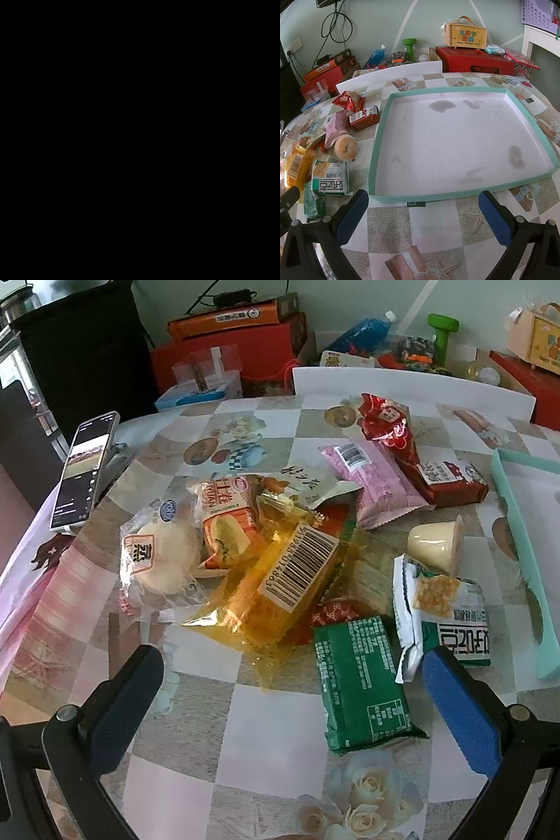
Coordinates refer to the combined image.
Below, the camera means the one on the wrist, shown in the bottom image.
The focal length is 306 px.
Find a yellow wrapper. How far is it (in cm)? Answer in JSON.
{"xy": [288, 582], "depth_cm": 15.9}
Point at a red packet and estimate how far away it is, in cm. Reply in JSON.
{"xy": [333, 612], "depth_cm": 17.7}
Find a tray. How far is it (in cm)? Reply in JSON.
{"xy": [517, 537], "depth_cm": 20.5}
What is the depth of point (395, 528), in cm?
23.8
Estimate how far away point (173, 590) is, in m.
0.193
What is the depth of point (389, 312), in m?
0.452
